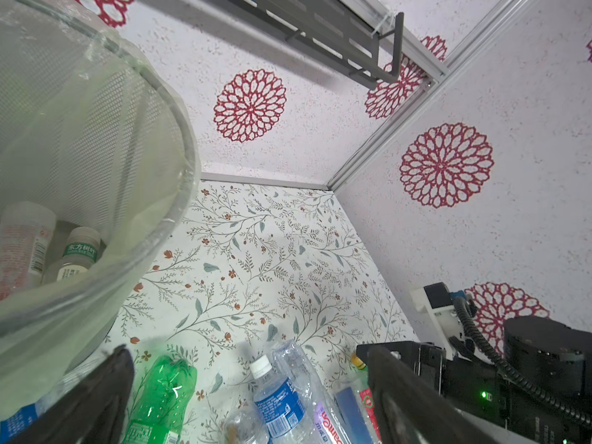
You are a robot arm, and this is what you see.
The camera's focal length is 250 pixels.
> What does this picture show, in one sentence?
It shows a robot workspace with plastic bottles on a leaf-patterned surface, next to a lined bin that holds more bottles.
> How far is pixel (544, 124) from where the picture was taken? In centimeters, please. Number only.
59.1
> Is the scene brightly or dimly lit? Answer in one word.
Brightly
> Which is farther away in this picture, pixel (32, 155) or the point at (77, 257)?
point at (77, 257)
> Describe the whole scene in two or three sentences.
A surface covered in a pattern of leaves and branches holds several plastic bottles and other items along the bottom of the view, with a lined bin containing more bottles on the left. Pale walls decorated with round red lace-like designs rise behind it, and a dark rack is mounted near the top. Black robotic equipment with a ribbed cable is on the right, and dark, blurry gripper parts show at the bottom edge.
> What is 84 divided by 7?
84 divided by 7 is 12.
